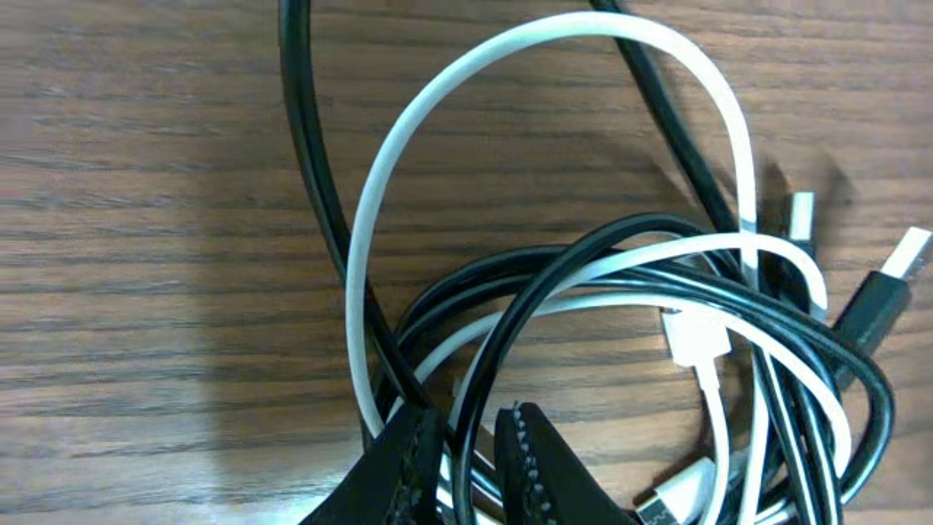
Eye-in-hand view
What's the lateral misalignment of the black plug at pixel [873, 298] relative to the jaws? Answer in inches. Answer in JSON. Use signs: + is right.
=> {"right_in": 4.0}
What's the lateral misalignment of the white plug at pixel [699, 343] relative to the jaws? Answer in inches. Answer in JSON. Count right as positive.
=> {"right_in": 2.3}
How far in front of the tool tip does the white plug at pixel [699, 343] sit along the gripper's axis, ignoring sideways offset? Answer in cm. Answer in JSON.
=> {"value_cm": 2.7}
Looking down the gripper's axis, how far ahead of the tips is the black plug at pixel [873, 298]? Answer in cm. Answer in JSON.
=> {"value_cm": 3.1}
